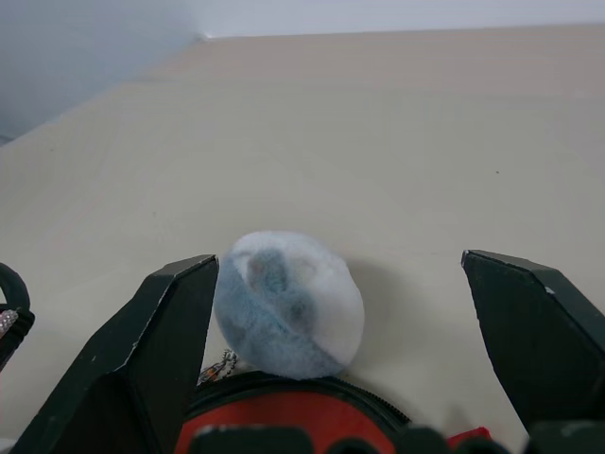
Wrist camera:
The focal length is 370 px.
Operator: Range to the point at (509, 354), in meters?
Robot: 0.080 m
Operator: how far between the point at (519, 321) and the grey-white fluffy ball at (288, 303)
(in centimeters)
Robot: 9.2 cm
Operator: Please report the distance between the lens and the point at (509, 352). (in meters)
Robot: 0.080 m
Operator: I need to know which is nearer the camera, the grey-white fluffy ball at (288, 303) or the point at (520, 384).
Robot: The point at (520, 384)
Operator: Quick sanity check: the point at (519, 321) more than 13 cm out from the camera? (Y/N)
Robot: N
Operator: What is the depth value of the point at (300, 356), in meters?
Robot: 0.156 m
